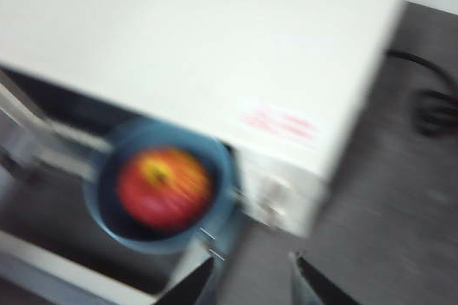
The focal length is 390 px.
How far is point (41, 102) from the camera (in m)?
0.400
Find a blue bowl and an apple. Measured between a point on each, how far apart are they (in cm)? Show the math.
Blue bowl: pixel (140, 134), depth ≈ 32.0 cm
Apple: pixel (163, 183), depth ≈ 30.3 cm
Offset across the image ≈ 4.6 cm
Depth offset = 32.0 - 30.3 = 1.7 cm
Total distance = sqrt(offset across the image^2 + depth offset^2) = sqrt(4.6^2 + 1.7^2) = 4.9 cm
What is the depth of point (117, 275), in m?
0.433
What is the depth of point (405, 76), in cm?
51.4
